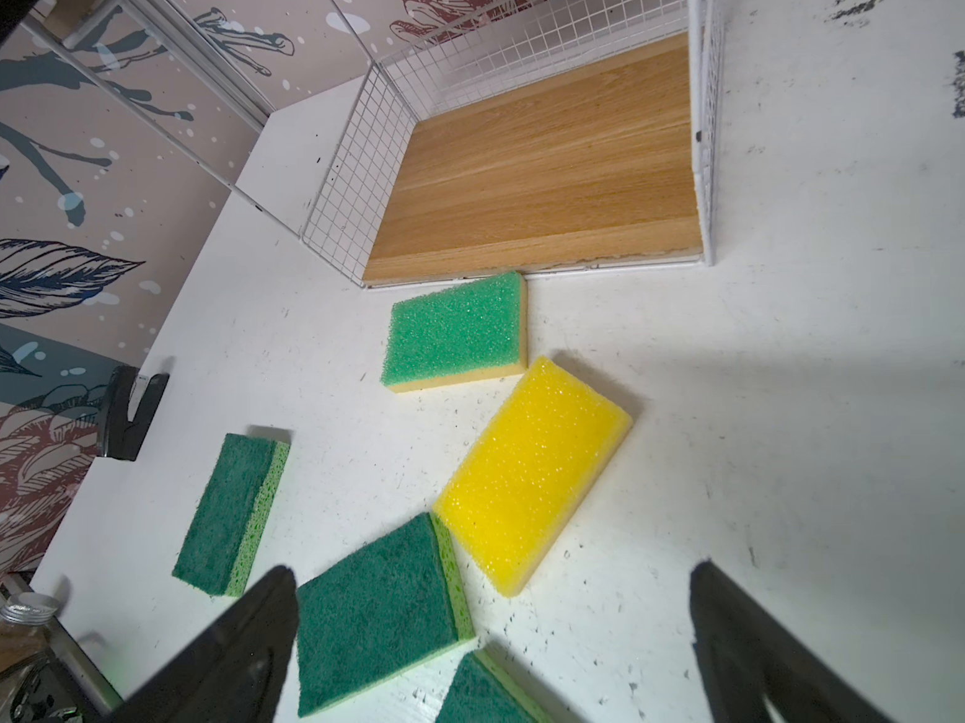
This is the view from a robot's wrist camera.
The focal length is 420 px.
Query: What would the yellow sponge near column 541, row 453 measure tip to tip?
Result: I make the yellow sponge near column 541, row 453 about 11.3 cm.
Query: distance camera the dark green sponge near column 215, row 561
Result: That's 33.4 cm.
Query: Work out how far the yellow sponge near column 541, row 453 is from the camera's viewpoint.
Result: Close to 24.4 cm.
